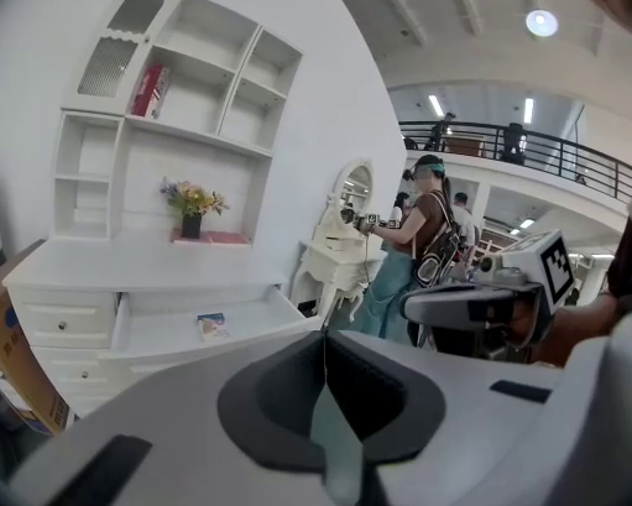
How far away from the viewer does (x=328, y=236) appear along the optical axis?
151.9 centimetres

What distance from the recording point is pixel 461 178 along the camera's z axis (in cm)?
294.0

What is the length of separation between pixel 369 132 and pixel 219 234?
1612 millimetres

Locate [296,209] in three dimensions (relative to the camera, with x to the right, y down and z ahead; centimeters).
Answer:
(-15.2, -32.9, 138.9)

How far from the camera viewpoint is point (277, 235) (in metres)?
1.369

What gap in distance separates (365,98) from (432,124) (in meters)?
3.497

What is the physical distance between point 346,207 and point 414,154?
3.223 m

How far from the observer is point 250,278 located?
695mm

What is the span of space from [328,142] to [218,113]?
2.872ft

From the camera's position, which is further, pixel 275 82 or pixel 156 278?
pixel 275 82

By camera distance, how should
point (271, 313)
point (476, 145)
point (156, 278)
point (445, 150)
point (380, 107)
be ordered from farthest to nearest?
point (445, 150) → point (476, 145) → point (380, 107) → point (271, 313) → point (156, 278)

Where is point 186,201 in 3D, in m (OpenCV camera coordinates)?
(-0.583, -0.227, 0.728)

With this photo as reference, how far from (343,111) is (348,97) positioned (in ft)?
0.507

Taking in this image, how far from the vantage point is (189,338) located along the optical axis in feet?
1.563

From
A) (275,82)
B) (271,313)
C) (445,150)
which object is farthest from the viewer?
(445,150)

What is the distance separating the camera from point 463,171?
2.896 metres

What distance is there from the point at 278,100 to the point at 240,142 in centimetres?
33.9

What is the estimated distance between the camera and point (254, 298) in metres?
0.763

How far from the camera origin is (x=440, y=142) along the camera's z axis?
346.2 cm

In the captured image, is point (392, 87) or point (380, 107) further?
point (392, 87)

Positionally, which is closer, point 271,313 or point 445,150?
point 271,313

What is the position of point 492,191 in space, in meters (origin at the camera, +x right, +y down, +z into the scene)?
(3.810, -1.314, 2.940)

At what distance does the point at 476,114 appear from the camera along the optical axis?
290.6cm
